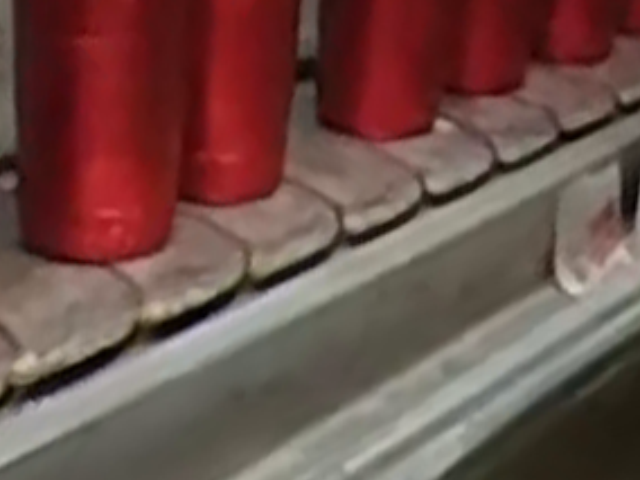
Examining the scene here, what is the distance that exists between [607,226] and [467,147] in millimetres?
95

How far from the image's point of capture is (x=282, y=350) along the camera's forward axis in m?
0.792

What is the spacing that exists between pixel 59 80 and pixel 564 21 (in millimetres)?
449

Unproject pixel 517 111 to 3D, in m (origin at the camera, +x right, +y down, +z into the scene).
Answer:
(0.123, -0.080, 1.096)

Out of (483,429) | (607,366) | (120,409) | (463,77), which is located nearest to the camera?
(120,409)

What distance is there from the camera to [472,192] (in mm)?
965

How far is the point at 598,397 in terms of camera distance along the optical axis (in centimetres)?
85.4

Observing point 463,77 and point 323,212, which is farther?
point 463,77

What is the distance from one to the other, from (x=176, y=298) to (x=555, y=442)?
0.192 meters

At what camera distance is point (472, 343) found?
0.951 metres

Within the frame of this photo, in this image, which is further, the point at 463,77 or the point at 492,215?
the point at 463,77

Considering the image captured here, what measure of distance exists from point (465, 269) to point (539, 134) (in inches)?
7.13

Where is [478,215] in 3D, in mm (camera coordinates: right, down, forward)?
(83, -13, 919)

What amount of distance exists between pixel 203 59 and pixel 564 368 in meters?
0.233

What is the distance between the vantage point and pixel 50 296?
82.3 cm

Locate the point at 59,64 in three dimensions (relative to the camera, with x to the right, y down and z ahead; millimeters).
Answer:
(-121, -82, 833)

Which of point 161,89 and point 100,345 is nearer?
point 100,345

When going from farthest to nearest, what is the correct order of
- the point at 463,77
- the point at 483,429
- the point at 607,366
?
the point at 463,77
the point at 607,366
the point at 483,429

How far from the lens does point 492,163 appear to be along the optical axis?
101.1cm

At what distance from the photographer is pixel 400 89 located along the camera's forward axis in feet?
3.324

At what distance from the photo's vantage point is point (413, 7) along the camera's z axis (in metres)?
1.034

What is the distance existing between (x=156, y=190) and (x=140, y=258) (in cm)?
3.3

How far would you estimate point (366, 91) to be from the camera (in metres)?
1.022
